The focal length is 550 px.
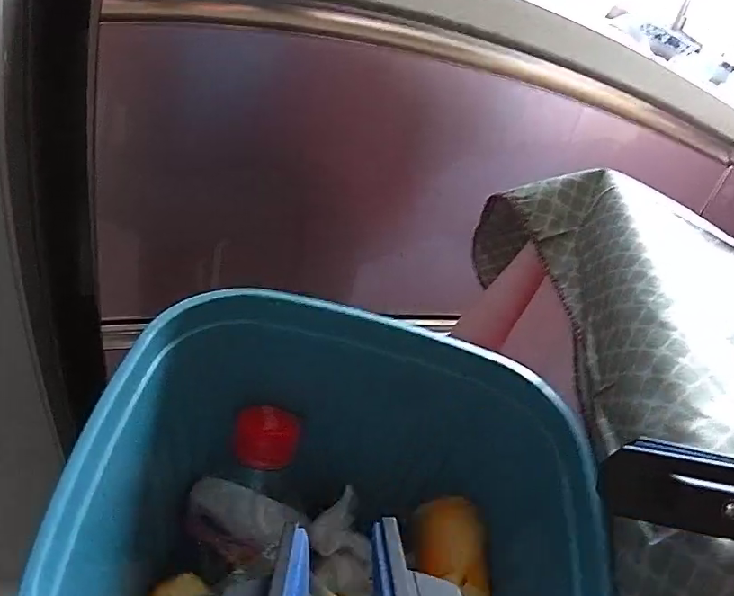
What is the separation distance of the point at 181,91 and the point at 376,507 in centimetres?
32.8

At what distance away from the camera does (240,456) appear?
0.815ft

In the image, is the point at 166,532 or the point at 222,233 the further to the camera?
the point at 222,233

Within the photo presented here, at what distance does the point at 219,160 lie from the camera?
0.442 meters

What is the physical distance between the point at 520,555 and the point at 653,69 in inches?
19.85

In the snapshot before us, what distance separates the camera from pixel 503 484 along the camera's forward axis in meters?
0.254

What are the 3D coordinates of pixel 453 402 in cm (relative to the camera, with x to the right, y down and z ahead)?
(4.1, 4.8, 25.5)

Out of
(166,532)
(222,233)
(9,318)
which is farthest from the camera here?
(222,233)

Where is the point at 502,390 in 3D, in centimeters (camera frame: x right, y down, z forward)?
(6.2, 4.1, 24.7)

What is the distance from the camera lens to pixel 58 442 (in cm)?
46.3

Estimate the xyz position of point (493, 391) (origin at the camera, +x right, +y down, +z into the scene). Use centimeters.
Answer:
(5.8, 4.2, 24.8)

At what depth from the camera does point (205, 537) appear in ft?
0.878

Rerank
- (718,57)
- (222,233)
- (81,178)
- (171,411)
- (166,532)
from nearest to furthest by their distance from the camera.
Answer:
(171,411) < (166,532) < (81,178) < (222,233) < (718,57)

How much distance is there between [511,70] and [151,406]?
412 mm

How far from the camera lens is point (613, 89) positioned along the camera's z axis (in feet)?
1.635

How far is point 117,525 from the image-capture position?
0.600 ft

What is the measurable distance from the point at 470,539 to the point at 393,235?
34.7 cm

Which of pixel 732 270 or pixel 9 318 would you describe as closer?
pixel 732 270

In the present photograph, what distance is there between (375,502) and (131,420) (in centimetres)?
15.5

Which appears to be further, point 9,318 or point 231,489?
point 9,318

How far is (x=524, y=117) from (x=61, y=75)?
1.322 ft

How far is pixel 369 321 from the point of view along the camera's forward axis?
9.51 inches

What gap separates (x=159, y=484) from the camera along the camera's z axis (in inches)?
9.24
